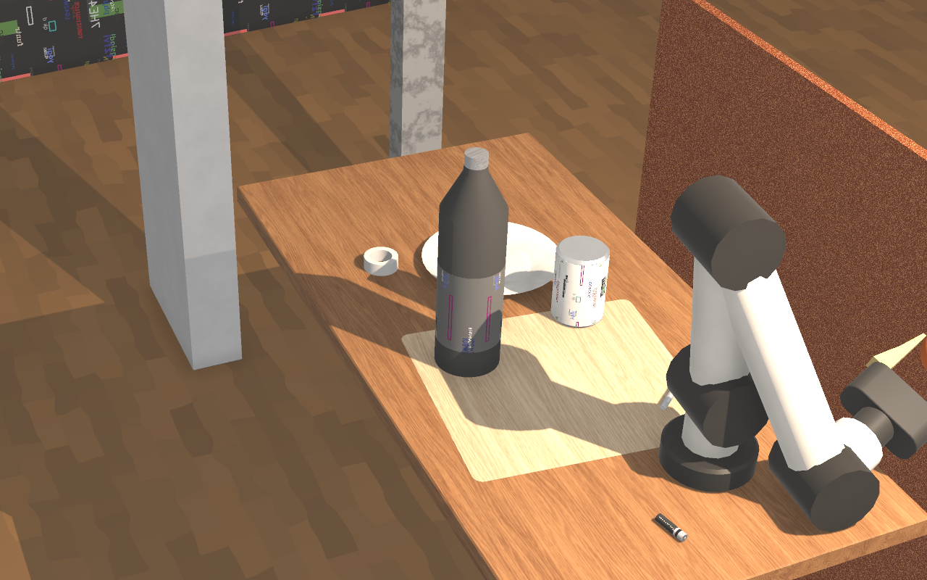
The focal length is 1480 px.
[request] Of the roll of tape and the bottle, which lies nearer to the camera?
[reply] The closer one is the bottle.
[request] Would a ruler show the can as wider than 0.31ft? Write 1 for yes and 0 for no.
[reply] 0
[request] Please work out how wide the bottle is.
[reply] I'd say 0.3ft.
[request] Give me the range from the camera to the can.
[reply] Its depth is about 6.6ft.
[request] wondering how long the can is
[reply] 0.4ft or so.
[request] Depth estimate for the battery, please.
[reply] The battery sits about 5.6ft away.
